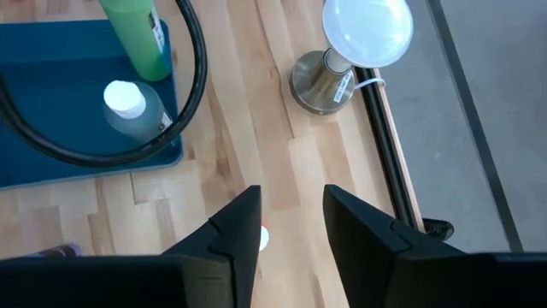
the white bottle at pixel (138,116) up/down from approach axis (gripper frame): up: 0.1 centimetres
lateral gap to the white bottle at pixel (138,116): left: 12.5 centimetres
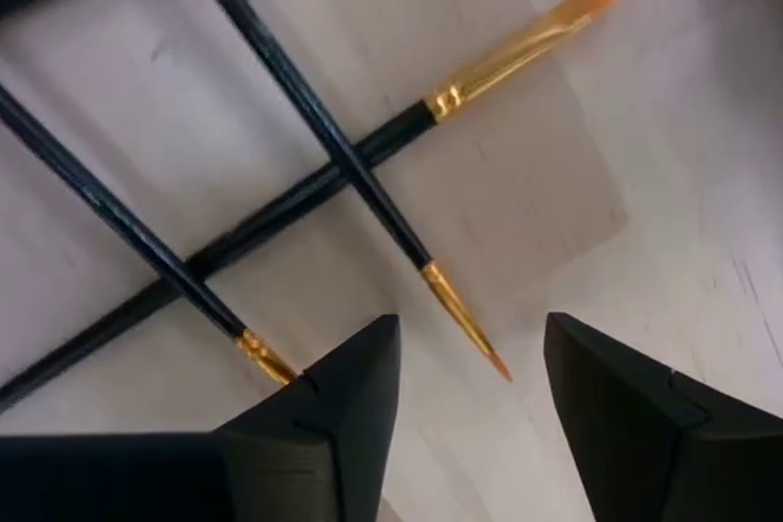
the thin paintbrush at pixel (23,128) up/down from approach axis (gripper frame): up: 4.8 centimetres
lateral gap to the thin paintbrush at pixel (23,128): left: 8.5 centimetres
